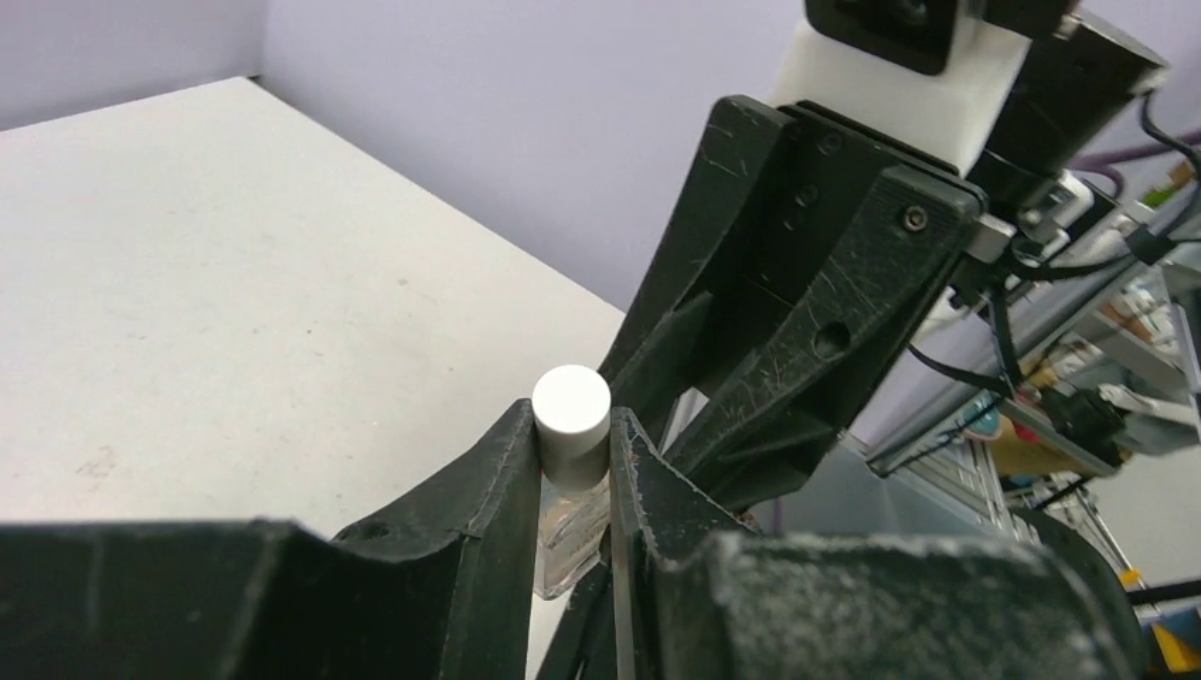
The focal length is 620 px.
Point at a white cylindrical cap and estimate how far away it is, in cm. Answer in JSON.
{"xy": [568, 400], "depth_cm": 12.6}
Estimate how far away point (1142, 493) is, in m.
2.23
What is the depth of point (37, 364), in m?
0.46
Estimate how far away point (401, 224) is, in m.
0.76
